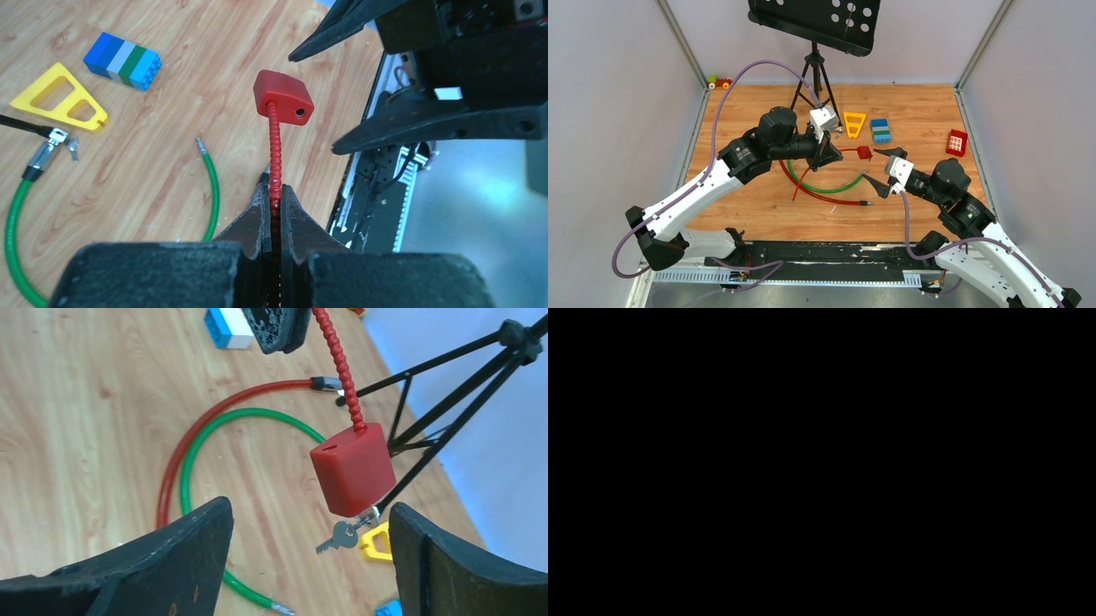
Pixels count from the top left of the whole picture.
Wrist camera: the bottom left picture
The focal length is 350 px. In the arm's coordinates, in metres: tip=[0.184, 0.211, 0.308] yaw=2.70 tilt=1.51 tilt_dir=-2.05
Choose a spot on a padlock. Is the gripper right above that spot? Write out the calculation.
Padlock: pixel (353, 467)
Spot straight below the gripper: (309, 507)
Offset right in the picture ≈ 0.007 m
Offset up in the picture ≈ 0.009 m
Picture right, in the arm's axes = (cos(yaw), sin(yaw)) = (cos(2.70), sin(2.70)) = (-0.904, 0.427)
Picture up, in the arm's axes = (-sin(yaw), cos(yaw)) = (-0.427, -0.904)
Move = offset right * picture right + offset up * picture up = 0.007 * (-0.904, 0.427) + 0.009 * (-0.427, -0.904) = (-0.010, -0.005) m
Target = tip + move = (0.184, 0.211) + (-0.010, -0.005) = (0.174, 0.206) m
Length of the move = sqrt((-0.010)^2 + (-0.005)^2) = 0.011 m
Lined up (within 0.02 m)? 0.011 < 0.02, so yes
